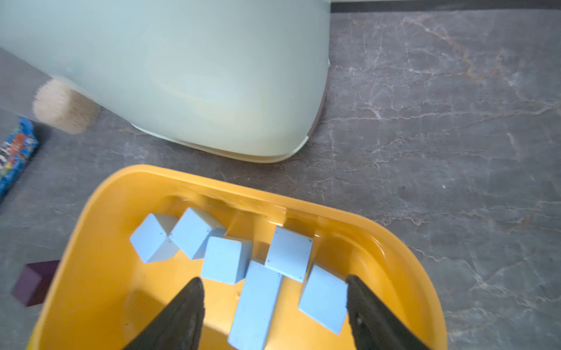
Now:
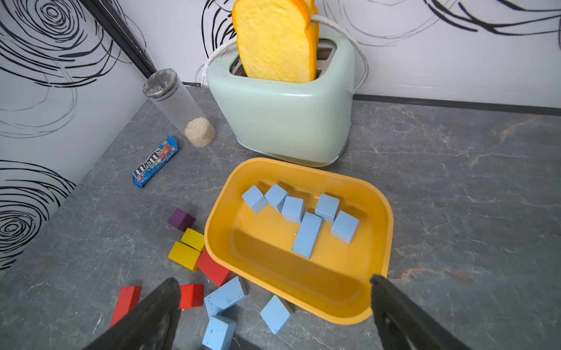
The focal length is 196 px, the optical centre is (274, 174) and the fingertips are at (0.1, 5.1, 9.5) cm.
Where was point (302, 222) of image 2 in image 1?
[247, 280]
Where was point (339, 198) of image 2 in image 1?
[312, 236]
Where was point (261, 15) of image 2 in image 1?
out of view
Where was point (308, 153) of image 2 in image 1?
[243, 143]
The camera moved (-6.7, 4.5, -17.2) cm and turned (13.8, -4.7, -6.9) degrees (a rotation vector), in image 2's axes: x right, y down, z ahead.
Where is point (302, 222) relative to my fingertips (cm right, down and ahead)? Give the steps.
Match in image 1: (247, 280)
Lens distortion: small
With the camera's turn undone = (247, 280) rotated by (-13.8, 4.7, 6.9) degrees = (242, 346)
Disparity in y = 346 - 222 = 124 px
Pixels from centre = 346 - 174 = 172 px
Depth = (focal length · move down - pixels from centre · move ahead) / disparity = (196 · 4.5 - 172 · (-17.2)) / 124 = (882 - (-2958.4)) / 124 = 3840.4 / 124 = 31.0 cm
Right of the camera ≈ 4.5 cm
Down from the camera ≈ 7.2 cm
Offset = (right, down, depth) - fingertips = (4.5, 7.2, 31.0) - (0.1, 5.1, 9.5) = (4.4, 2.1, 21.5) cm
Would closing now pinch that exact spot? no
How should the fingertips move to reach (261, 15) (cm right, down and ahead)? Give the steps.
Match in image 1: out of view, so can't triangulate
Depth ≈ 22.2 cm
Right of the camera ≈ -1.5 cm
Down from the camera ≈ -16.8 cm
Offset = (right, down, depth) - fingertips = (-1.5, -16.8, 22.2) - (0.1, 5.1, 9.5) = (-1.6, -21.9, 12.7) cm
Would closing now pinch that exact spot? no
